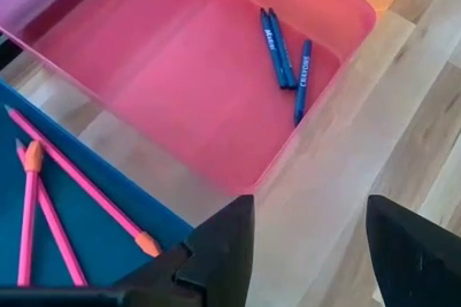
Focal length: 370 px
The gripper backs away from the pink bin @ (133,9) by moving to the right.
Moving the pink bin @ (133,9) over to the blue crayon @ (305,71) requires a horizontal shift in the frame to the right.
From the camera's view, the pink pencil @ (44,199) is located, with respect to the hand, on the left.
